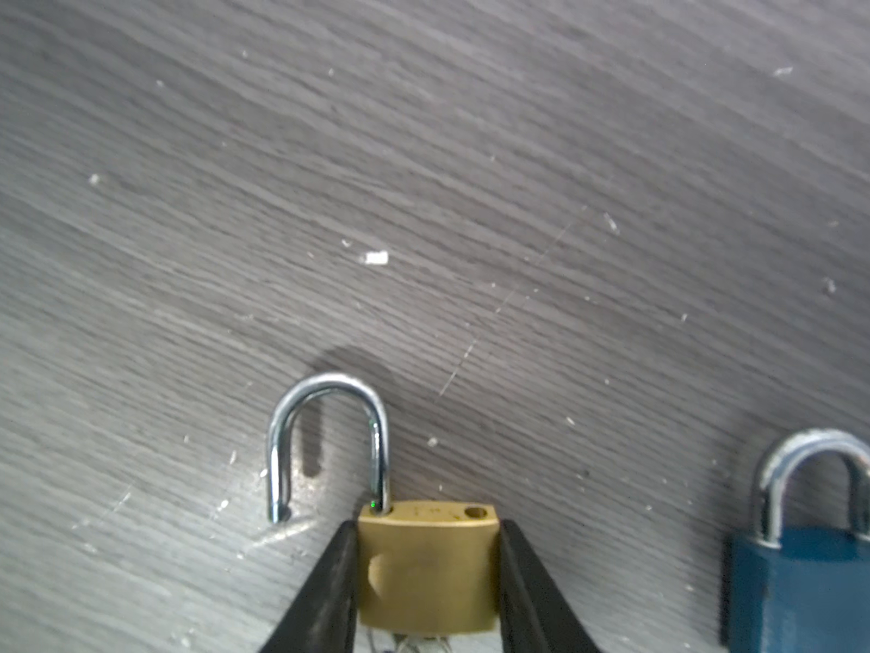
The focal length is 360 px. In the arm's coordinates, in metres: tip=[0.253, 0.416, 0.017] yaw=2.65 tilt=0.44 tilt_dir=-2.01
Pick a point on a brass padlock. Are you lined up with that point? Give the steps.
Brass padlock: at (427, 564)
Going straight down, the gripper lands at: (426, 539)
Gap right in the image ≈ 0.000 m
Gap up in the image ≈ -0.001 m
Image right, in the arm's axes = (cos(yaw), sin(yaw)) = (cos(2.65), sin(2.65)) = (-0.882, 0.472)
Image up, in the arm's axes = (-sin(yaw), cos(yaw)) = (-0.472, -0.882)
Move = gap right × image right + gap up × image up = 0.000 × (-0.882, 0.472) + (-0.001) × (-0.472, -0.882) = (0.000, 0.001) m
Target = tip + move = (0.253, 0.416) + (0.000, 0.001) = (0.253, 0.417) m
Length of the move = √(0.000² + 0.001²) = 0.001 m
Lined up (within 0.02 m)? 0.001 < 0.02, so yes
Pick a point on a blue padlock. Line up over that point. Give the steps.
Blue padlock: at (818, 589)
Going straight down, the gripper lands at: (426, 539)
Gap right in the image ≈ 0.095 m
Gap up in the image ≈ -0.007 m
Image right, in the arm's axes = (cos(yaw), sin(yaw)) = (cos(2.65), sin(2.65)) = (-0.882, 0.472)
Image up, in the arm's axes = (-sin(yaw), cos(yaw)) = (-0.472, -0.882)
Move = gap right × image right + gap up × image up = 0.095 × (-0.882, 0.472) + (-0.007) × (-0.472, -0.882) = (-0.080, 0.051) m
Target = tip + move = (0.253, 0.416) + (-0.080, 0.051) = (0.173, 0.467) m
Length of the move = √((-0.080)² + 0.051²) = 0.095 m
Lined up to begin with (within 0.02 m)? 0.095 ≥ 0.02, so no
